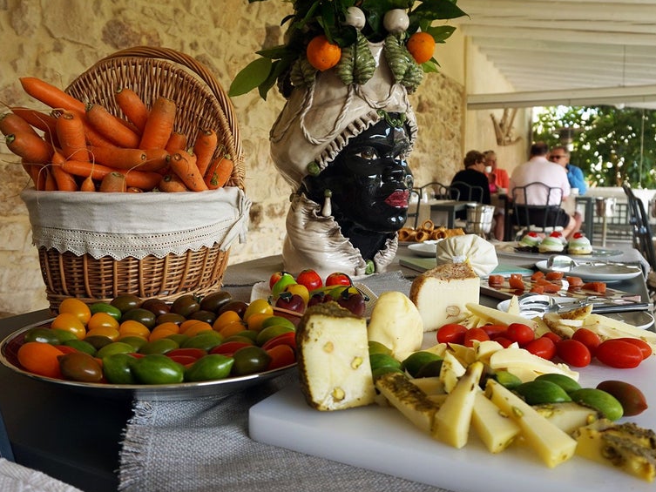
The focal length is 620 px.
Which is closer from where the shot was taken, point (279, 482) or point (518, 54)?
point (279, 482)

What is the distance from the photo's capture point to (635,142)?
51.9 feet

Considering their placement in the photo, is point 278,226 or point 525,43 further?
point 525,43

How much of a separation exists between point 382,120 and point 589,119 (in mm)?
17086

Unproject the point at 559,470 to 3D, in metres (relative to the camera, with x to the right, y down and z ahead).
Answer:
(0.18, 0.17, 0.49)

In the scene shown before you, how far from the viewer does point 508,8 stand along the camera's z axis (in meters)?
7.64

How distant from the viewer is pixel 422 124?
7.76m

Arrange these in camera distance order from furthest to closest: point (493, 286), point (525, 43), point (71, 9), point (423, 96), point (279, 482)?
point (525, 43) → point (423, 96) → point (71, 9) → point (493, 286) → point (279, 482)

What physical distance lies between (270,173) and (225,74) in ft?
2.65

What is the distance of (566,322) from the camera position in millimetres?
825

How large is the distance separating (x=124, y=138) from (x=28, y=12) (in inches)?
67.7

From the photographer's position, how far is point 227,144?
1.25 m

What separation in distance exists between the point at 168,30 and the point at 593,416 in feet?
10.7

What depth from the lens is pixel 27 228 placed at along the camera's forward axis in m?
2.52

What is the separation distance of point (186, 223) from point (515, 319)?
0.55 m

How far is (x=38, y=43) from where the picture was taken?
8.33 ft

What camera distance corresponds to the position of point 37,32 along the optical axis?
8.30 feet

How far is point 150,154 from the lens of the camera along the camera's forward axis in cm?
113

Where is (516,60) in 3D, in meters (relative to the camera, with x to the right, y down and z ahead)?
(3.60, -3.57, 12.06)

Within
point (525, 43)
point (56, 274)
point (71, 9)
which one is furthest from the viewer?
point (525, 43)

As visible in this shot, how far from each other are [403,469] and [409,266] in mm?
1170

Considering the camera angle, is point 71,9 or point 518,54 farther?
point 518,54

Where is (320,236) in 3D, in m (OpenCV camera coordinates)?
(-0.02, -0.02, 1.43)
